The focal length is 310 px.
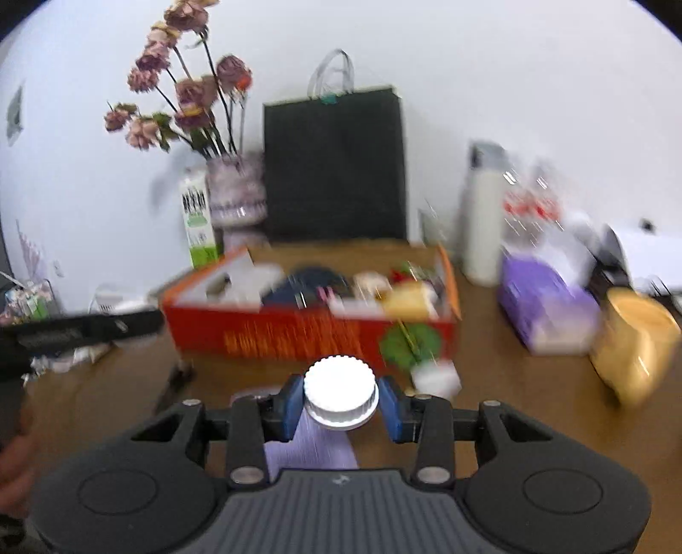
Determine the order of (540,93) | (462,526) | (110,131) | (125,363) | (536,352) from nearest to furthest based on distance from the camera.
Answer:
1. (462,526)
2. (536,352)
3. (125,363)
4. (540,93)
5. (110,131)

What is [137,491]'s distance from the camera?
4.3cm

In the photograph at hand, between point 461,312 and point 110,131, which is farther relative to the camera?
point 110,131

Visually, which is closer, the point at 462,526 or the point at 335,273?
the point at 462,526

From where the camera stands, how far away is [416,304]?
0.31m

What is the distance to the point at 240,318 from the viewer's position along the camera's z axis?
0.31 metres

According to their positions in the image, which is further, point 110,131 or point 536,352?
point 110,131

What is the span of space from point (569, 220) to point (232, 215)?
2.116 feet

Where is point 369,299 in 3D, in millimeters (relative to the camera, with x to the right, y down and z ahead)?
(34, -11, 394)

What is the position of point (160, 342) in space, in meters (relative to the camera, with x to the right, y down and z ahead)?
(-0.251, 0.047, 0.388)

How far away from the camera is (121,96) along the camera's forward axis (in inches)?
24.61

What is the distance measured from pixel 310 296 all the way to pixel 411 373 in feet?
0.58

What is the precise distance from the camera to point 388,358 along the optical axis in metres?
0.29

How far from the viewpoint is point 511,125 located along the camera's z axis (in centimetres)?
45.9

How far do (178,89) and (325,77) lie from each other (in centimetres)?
28.5

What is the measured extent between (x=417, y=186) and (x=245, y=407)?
57.9 centimetres

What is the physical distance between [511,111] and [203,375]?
65.4 cm

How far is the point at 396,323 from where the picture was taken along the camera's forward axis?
0.27m

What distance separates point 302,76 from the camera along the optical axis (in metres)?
0.52

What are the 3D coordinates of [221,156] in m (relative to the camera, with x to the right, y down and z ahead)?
(-0.231, -0.291, 0.527)

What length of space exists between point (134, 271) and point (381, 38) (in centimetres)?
99.7

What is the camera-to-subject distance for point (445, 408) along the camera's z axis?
88 mm

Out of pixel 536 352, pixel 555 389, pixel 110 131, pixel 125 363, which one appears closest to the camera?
pixel 555 389
